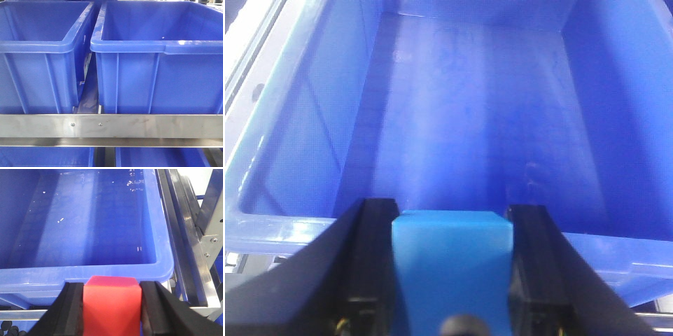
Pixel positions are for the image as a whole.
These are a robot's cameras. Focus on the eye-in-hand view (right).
Between pixel 493,77 and the blue bin at 289,232, the one lying at greater depth is pixel 493,77.
Pixel 426,153 has a depth from the camera of 426 mm.
The estimated depth of pixel 277,162 from the camera is 240 mm.
As for pixel 565,225 and pixel 359,236, the farther away is pixel 565,225.
